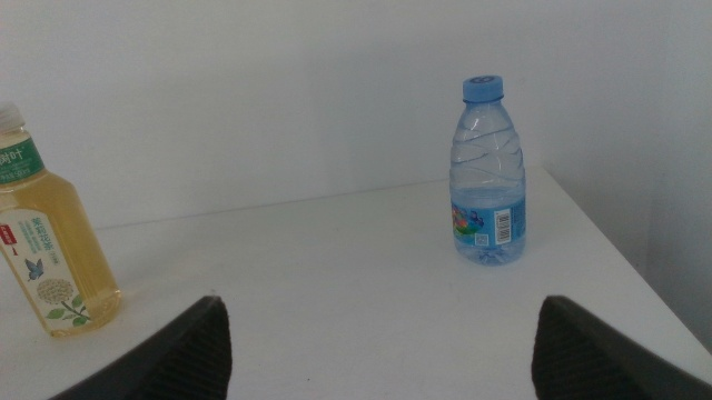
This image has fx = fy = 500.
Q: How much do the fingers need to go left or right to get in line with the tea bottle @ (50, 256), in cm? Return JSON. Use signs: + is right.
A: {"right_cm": -26.6}
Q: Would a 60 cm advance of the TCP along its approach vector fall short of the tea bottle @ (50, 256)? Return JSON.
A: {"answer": false}
